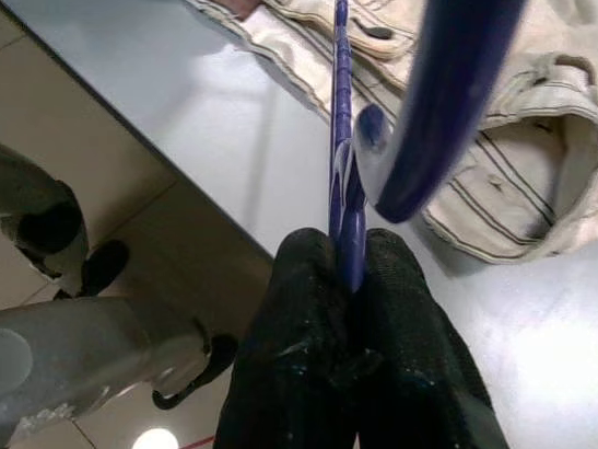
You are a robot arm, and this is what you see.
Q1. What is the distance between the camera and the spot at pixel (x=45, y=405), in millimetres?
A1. around 348 millimetres

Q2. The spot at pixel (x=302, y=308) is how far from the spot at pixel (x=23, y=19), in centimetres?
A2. around 29.3 centimetres

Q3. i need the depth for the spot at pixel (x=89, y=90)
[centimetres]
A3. around 25.2 centimetres

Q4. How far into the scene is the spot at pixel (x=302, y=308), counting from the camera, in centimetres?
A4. around 6.4 centimetres

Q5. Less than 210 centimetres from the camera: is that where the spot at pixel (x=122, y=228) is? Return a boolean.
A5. true

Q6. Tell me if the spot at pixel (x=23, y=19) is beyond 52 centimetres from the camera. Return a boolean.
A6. false

